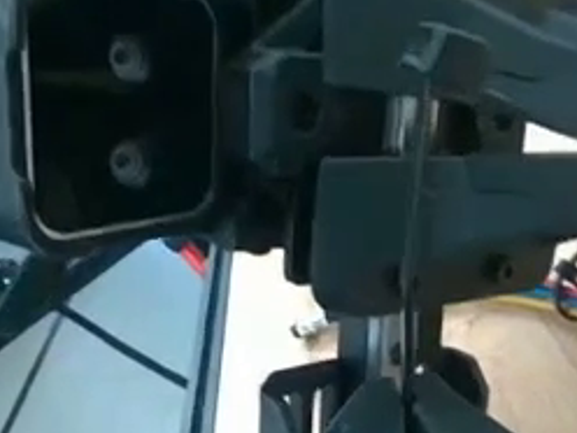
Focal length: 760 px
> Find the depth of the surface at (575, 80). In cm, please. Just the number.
10.6
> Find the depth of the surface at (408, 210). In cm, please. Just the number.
12.9
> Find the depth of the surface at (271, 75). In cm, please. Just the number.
13.6
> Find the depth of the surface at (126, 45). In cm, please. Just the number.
13.6
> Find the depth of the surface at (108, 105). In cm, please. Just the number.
13.6
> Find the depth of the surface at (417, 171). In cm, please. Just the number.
12.7
